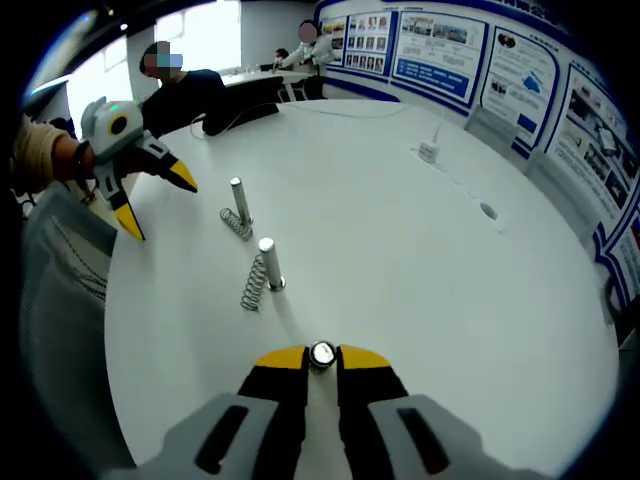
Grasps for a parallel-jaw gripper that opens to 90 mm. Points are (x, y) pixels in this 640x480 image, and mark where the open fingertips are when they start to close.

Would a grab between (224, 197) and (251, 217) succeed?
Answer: Yes

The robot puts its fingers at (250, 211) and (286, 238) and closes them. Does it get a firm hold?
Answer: No

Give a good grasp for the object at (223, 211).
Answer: [[228, 205], [254, 203]]

